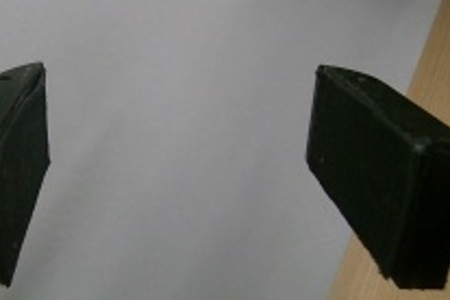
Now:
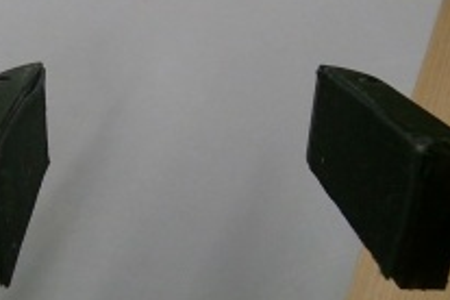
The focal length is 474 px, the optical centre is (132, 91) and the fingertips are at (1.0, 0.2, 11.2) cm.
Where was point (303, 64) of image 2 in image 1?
[302, 65]
